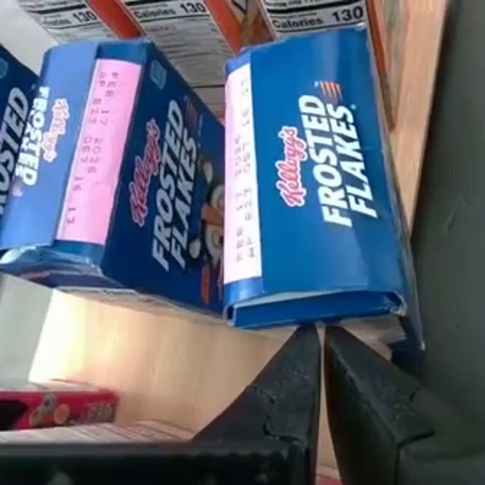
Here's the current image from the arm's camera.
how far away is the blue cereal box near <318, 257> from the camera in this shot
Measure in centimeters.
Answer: ~9.5 centimeters
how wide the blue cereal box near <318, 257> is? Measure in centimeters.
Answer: ~3.9 centimeters
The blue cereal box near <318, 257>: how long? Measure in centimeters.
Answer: ~6.8 centimeters
